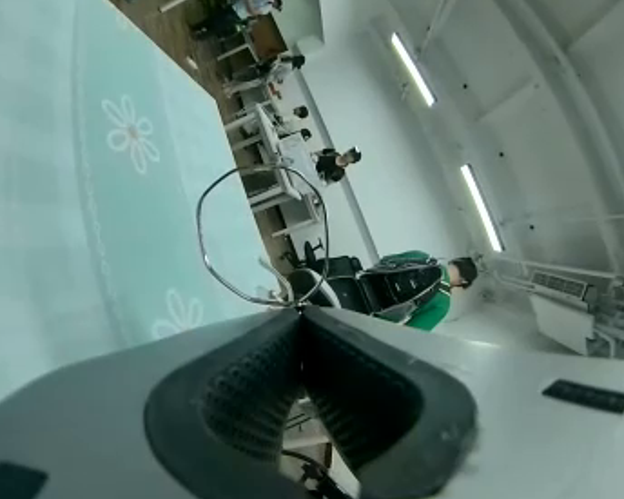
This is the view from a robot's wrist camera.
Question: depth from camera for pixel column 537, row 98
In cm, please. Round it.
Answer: 212 cm

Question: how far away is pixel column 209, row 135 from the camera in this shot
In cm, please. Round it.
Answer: 74 cm

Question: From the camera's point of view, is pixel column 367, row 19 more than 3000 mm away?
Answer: yes

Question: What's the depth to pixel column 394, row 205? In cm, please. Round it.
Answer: 403 cm

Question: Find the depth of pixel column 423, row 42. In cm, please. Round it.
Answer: 296 cm

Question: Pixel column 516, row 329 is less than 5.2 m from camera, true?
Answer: yes

